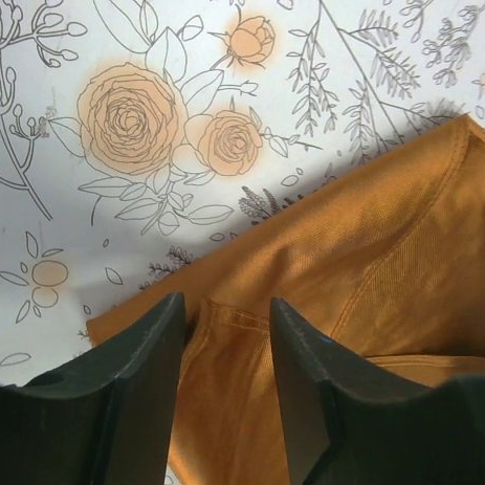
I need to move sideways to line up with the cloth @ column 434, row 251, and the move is 0.12 m to the right.
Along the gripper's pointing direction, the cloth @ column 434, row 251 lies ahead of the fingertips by 0.08 m.
